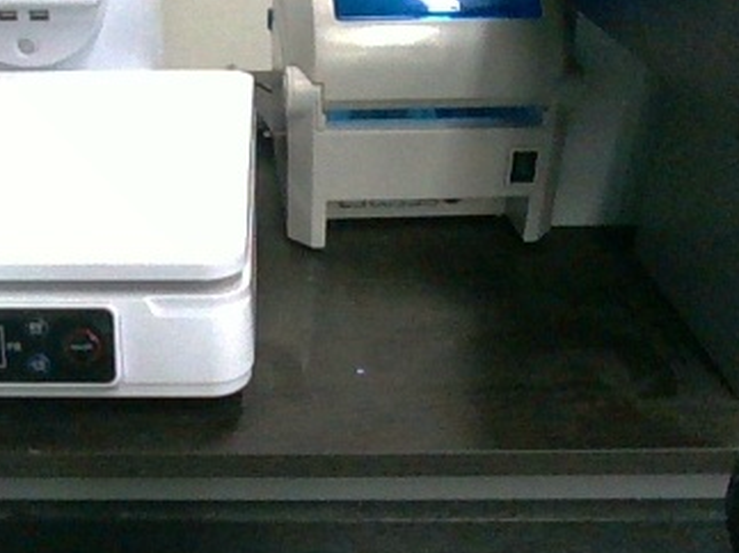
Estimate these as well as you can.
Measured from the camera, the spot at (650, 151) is 0.60 meters away.
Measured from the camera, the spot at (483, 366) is 0.50 meters away.
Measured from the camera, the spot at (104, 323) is 0.41 meters away.
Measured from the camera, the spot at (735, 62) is 0.36 meters away.
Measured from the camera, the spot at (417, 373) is 0.49 meters away.
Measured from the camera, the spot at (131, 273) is 0.40 meters away.
